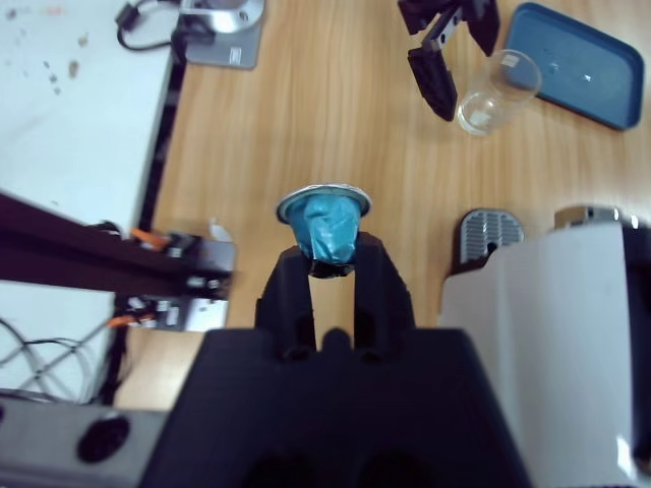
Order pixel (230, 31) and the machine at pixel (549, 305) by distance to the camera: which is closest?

machine at pixel (549, 305)

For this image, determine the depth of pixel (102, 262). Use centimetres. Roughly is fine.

20

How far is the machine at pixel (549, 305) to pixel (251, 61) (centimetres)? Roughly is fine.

47

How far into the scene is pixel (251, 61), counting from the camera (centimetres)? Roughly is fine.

43

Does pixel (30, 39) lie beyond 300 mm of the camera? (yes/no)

Yes.

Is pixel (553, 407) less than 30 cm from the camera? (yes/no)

Yes.

